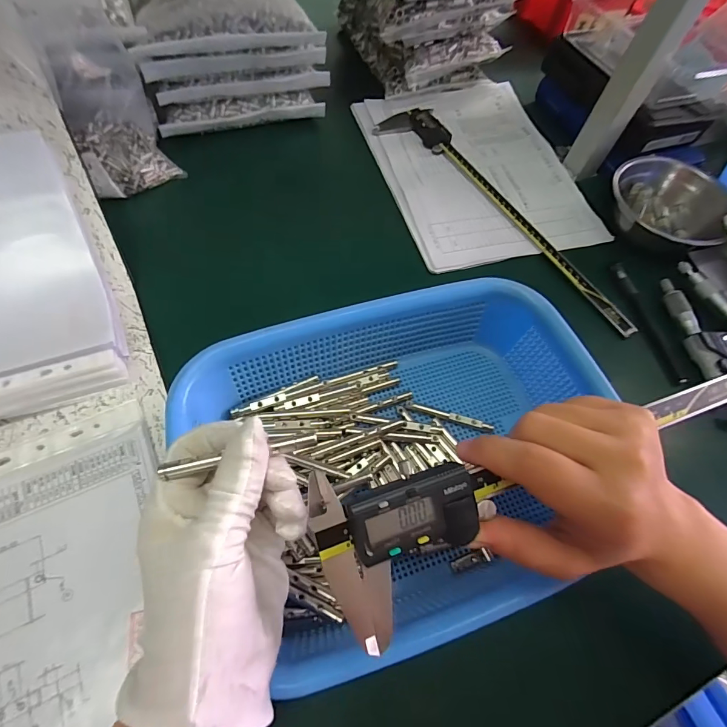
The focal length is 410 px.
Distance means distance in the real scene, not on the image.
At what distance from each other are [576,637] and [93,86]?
614mm

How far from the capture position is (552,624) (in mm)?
302

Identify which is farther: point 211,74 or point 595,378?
point 211,74

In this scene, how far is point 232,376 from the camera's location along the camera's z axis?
11.92 inches

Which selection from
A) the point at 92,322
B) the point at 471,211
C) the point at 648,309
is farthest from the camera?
the point at 471,211

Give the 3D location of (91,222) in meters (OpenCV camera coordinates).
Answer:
(-0.249, -0.129, 0.377)

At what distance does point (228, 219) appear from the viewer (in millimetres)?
524

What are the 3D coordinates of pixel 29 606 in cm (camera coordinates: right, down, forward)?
(-21.0, 15.2, 25.9)

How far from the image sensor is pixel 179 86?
449 millimetres

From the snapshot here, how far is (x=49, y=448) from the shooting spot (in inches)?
12.04

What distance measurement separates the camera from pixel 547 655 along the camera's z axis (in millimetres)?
294

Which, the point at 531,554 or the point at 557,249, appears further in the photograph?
the point at 557,249

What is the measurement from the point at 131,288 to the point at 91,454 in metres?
0.159

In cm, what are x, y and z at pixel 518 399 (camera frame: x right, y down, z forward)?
(13.2, 3.1, 35.1)

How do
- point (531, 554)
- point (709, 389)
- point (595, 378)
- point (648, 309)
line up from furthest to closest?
point (648, 309) > point (595, 378) > point (709, 389) > point (531, 554)

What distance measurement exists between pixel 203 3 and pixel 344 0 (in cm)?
24.7

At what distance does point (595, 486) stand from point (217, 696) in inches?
6.73

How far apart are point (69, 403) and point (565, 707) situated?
426 millimetres

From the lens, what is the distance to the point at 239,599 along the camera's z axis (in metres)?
0.168

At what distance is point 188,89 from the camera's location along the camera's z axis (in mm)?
447

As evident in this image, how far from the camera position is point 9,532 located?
28.0 cm

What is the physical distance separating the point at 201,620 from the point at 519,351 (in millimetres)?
293

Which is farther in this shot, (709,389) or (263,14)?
(263,14)
